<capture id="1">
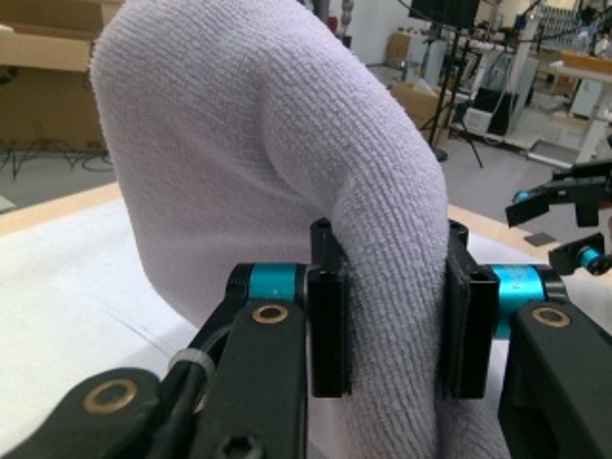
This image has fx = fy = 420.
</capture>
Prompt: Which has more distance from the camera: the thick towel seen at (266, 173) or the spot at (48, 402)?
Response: spot at (48, 402)

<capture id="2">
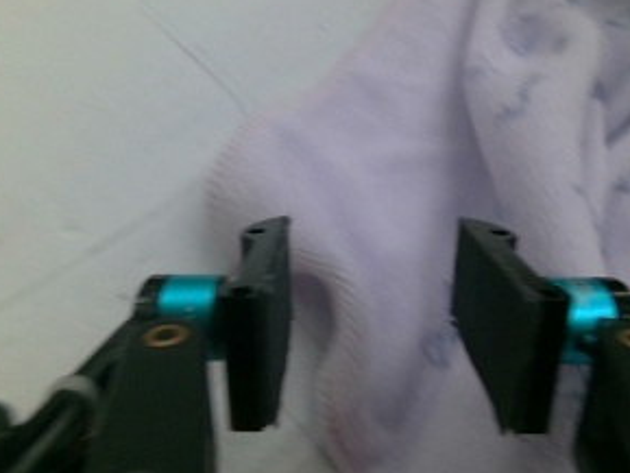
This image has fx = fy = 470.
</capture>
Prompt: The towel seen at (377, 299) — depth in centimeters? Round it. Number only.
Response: 13

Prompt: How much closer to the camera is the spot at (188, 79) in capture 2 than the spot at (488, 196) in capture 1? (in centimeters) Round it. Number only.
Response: 207

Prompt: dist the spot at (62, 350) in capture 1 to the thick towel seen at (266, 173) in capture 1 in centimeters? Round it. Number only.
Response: 24

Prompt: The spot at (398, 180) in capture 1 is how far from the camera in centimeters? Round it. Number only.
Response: 8

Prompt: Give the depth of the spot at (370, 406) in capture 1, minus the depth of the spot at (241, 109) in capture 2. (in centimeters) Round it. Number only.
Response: -10

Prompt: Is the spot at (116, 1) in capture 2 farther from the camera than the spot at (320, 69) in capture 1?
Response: Yes.

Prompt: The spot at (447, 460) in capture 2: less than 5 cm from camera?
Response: No.

